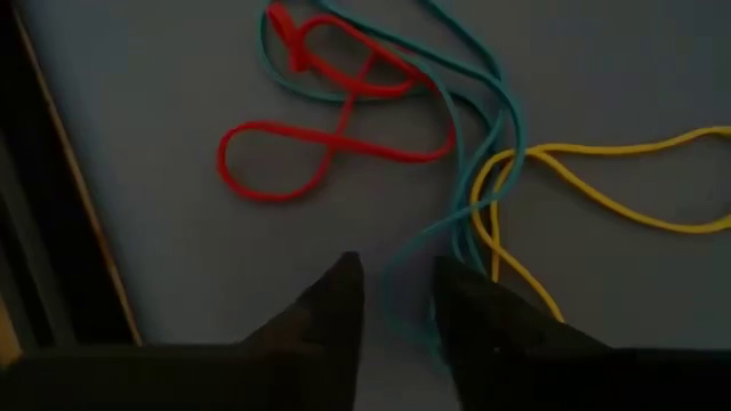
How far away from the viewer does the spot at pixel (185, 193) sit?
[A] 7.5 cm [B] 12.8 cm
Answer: [B] 12.8 cm
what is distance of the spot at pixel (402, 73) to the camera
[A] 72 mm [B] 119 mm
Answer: [B] 119 mm
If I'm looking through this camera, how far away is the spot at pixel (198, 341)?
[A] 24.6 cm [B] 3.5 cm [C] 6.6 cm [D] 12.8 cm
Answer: [D] 12.8 cm
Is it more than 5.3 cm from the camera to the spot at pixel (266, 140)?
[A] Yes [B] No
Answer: [A] Yes
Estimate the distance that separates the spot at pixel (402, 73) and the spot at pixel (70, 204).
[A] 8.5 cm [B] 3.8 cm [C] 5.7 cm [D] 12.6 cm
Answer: [D] 12.6 cm
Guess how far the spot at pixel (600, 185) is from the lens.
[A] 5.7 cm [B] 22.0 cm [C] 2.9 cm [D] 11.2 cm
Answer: [D] 11.2 cm
